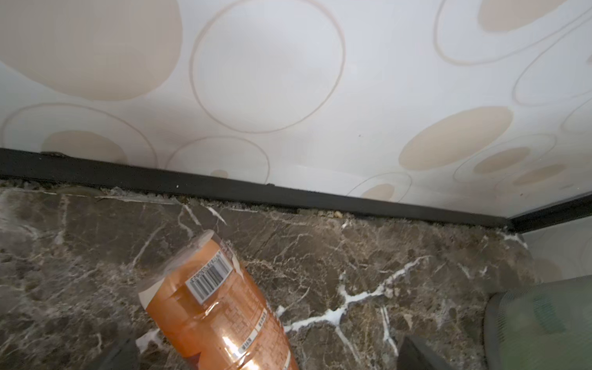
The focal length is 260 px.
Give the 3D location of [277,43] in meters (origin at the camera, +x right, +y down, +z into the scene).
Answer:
(-0.012, -0.079, 0.164)

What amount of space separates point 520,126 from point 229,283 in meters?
0.326

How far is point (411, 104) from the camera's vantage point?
0.785ft

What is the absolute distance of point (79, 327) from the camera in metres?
0.141

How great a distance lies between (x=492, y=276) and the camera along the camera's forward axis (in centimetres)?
43.2

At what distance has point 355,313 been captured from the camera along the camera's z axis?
260 millimetres

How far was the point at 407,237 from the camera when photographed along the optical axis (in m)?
0.356

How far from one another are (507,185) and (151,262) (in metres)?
0.501

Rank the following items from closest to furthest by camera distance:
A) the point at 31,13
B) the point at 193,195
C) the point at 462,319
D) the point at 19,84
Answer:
the point at 31,13 → the point at 19,84 → the point at 193,195 → the point at 462,319

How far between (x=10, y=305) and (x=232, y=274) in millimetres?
128

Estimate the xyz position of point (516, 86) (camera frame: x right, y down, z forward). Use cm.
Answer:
(17.8, -7.4, 24.3)

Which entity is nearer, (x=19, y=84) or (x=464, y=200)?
(x=19, y=84)

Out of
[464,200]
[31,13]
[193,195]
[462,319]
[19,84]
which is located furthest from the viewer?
[464,200]

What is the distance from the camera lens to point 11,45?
0.415ft

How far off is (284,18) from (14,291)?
0.699 feet

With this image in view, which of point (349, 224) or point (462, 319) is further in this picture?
point (462, 319)

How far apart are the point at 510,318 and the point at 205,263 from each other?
1.296 feet

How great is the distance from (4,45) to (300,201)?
9.70 inches

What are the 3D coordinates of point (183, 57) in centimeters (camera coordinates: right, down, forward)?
(-6.9, -7.2, 15.6)

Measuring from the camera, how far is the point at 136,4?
0.418ft

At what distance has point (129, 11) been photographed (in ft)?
0.424

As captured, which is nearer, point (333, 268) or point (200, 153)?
point (200, 153)

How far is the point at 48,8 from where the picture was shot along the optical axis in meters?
0.119
